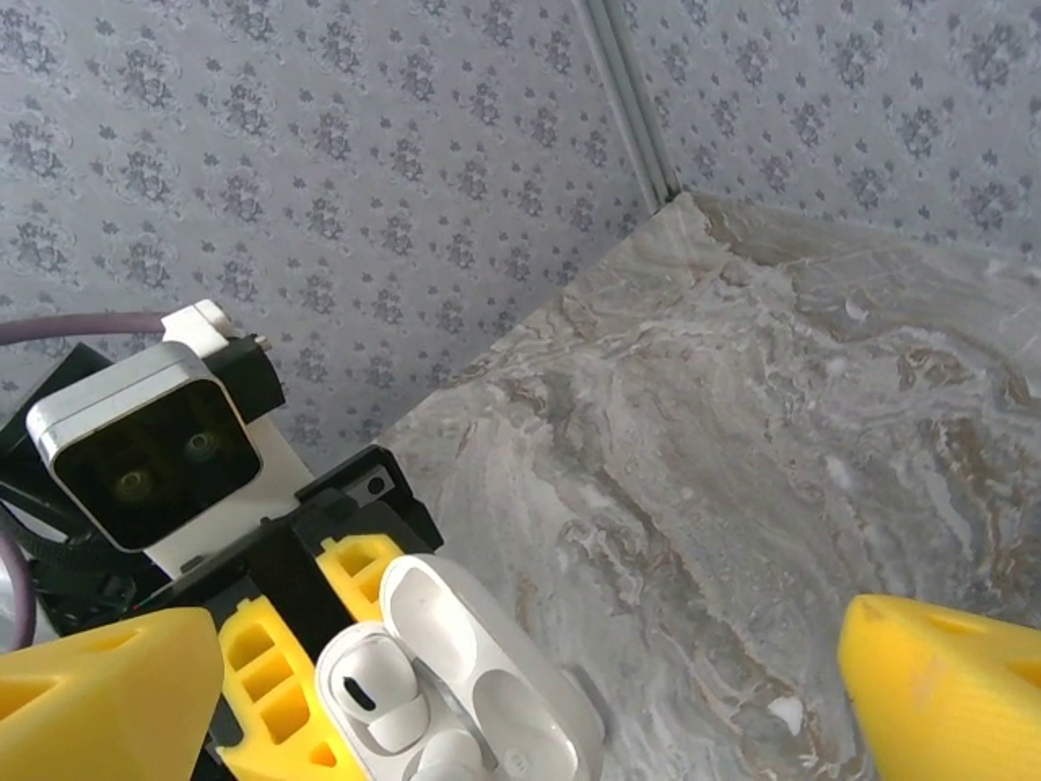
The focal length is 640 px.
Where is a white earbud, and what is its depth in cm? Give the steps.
Location: (374, 682)
Edges: (352, 651), (416, 741)
Apparent size = sqrt((416 - 352)^2 + (741 - 651)^2) = 110 px
Real size ≈ 2.2 cm
Distance from the camera = focal length * real size / apparent size = 640 * 2.2 / 110 = 12.8 cm
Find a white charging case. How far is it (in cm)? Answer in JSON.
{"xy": [540, 724], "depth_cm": 11.7}
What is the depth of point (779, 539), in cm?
45.6
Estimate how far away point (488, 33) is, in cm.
72.0
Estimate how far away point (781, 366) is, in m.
0.568
